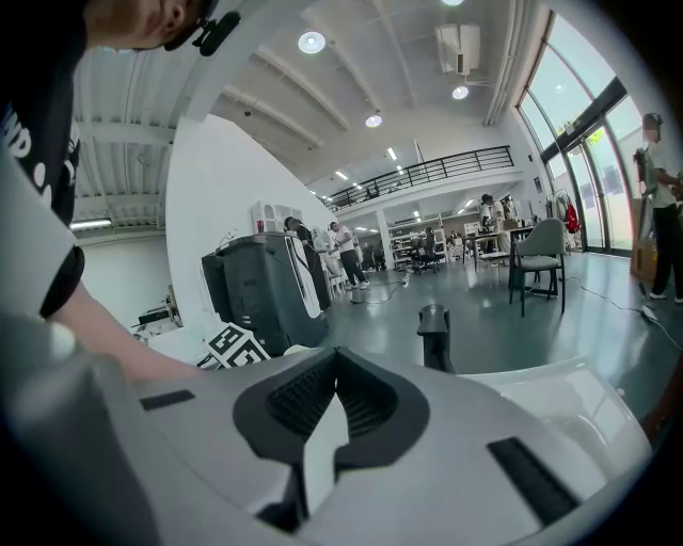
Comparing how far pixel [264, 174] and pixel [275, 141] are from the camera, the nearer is pixel [264, 174].
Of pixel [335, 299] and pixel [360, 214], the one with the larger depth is pixel [360, 214].
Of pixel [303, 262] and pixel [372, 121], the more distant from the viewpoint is pixel [372, 121].
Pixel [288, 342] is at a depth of 1.1 m.
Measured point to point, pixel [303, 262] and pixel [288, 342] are 0.7 m apart.
